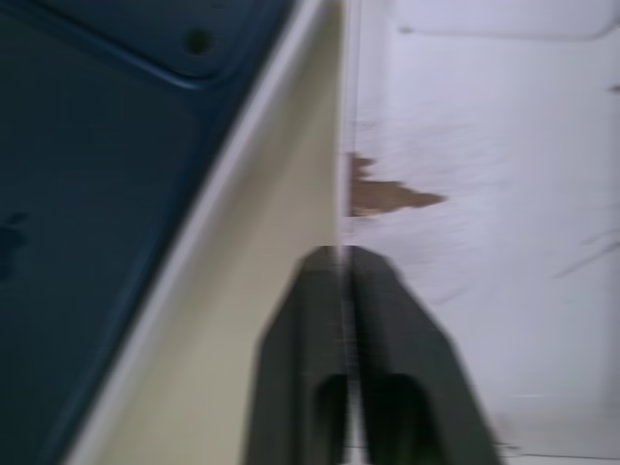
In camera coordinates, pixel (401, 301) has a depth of 6.9 cm.
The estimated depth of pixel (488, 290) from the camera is 12.0 cm.
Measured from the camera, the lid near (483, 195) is 12.0 cm away.
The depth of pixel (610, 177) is 12.3 cm.
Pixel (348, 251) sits 9.2 cm from the camera.
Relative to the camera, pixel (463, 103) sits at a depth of 12.2 cm.
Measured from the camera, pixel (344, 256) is 9.0 cm away.
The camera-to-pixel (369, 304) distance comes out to 7.1 cm.
